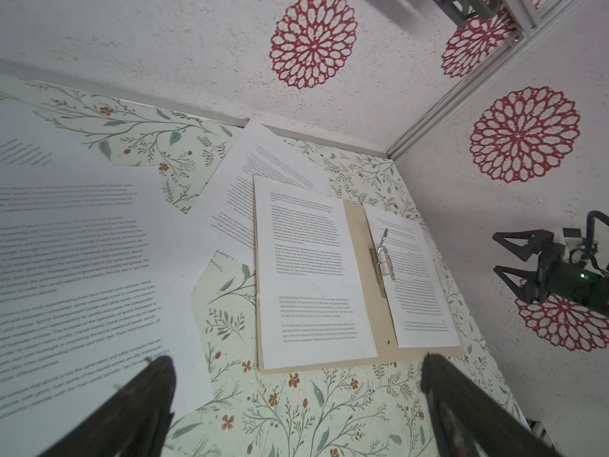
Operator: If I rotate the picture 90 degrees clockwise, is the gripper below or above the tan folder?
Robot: above
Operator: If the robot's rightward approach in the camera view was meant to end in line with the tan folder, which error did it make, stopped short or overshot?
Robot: stopped short
